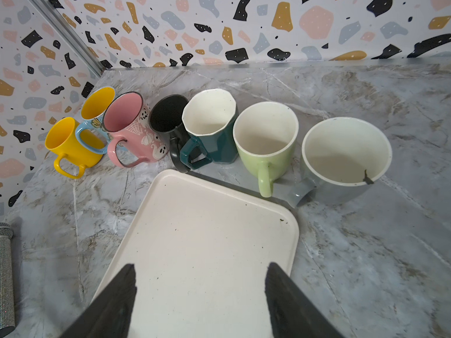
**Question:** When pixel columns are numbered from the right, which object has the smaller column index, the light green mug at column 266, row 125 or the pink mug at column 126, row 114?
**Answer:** the light green mug

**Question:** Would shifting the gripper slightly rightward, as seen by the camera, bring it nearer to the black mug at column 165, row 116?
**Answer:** no

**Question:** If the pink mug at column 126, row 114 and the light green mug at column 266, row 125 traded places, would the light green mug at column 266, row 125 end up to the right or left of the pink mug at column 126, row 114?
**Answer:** left

